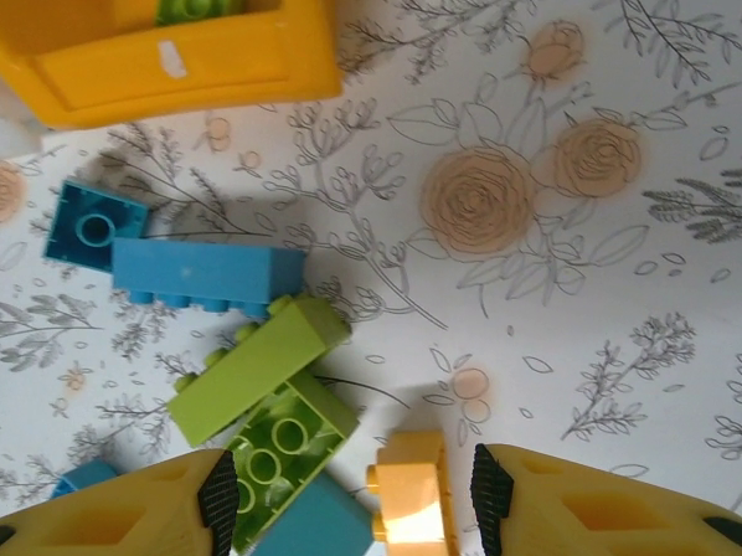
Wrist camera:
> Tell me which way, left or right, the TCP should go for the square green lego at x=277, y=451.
Left
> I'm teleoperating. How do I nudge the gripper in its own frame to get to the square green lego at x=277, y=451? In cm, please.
2.6 cm to the left, 5.7 cm down, 6.4 cm forward
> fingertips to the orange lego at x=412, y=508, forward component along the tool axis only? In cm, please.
3.7 cm
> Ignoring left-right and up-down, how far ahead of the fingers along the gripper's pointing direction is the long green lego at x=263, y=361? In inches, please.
2.6 in
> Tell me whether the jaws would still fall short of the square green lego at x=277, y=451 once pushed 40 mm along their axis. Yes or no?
Yes
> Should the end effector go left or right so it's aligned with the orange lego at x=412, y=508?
Right
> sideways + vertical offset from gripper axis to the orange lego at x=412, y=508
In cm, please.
1.9 cm to the right, 5.4 cm down
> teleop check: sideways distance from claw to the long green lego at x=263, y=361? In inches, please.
1.1 in to the left
